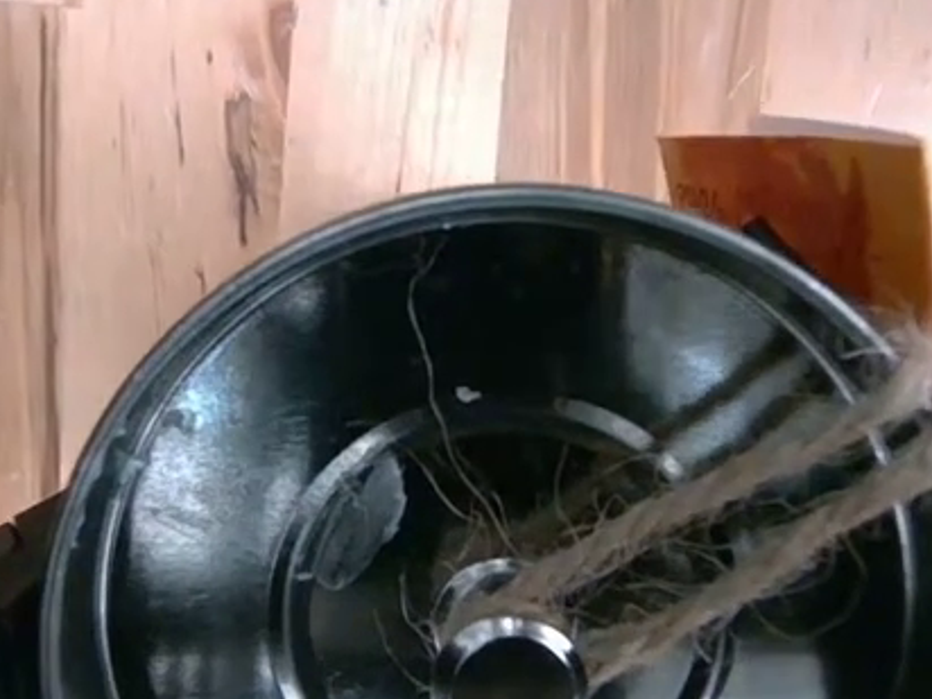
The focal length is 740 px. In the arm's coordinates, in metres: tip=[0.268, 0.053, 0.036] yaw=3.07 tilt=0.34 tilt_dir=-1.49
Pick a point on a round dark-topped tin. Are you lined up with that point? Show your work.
Round dark-topped tin: at (512, 489)
Spot straight below the gripper: (482, 453)
Error right in the picture ~ 0.001 m
Error up in the picture ~ 0.004 m
Picture right, in the arm's axes = (cos(yaw), sin(yaw)) = (cos(3.07), sin(3.07)) = (-0.997, 0.072)
Picture up, in the arm's axes = (-sin(yaw), cos(yaw)) = (-0.072, -0.997)
Move = error right * picture right + error up * picture up = 0.001 * (-0.997, 0.072) + 0.004 * (-0.072, -0.997) = (-0.001, -0.004) m
Goal = tip + move = (0.268, 0.053) + (-0.001, -0.004) = (0.267, 0.049) m
Length of the move = sqrt((-0.001)**2 + (-0.004)**2) = 0.004 m
Lined up (within 0.02 m)? 0.004 < 0.02, so yes
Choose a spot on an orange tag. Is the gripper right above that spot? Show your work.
Orange tag: at (806, 202)
Spot straight below the gripper: (482, 453)
Error right in the picture ~ 0.034 m
Error up in the picture ~ 0.033 m
Picture right, in the arm's axes = (cos(yaw), sin(yaw)) = (cos(3.07), sin(3.07)) = (-0.997, 0.072)
Picture up, in the arm's axes = (-sin(yaw), cos(yaw)) = (-0.072, -0.997)
Move = error right * picture right + error up * picture up = 0.034 * (-0.997, 0.072) + 0.033 * (-0.072, -0.997) = (-0.036, -0.030) m
Goal = tip + move = (0.268, 0.053) + (-0.036, -0.030) = (0.232, 0.023) m
Length of the move = sqrt((-0.036)**2 + (-0.030)**2) = 0.047 m
Lined up (within 0.02 m)? 0.047 >= 0.02, so no
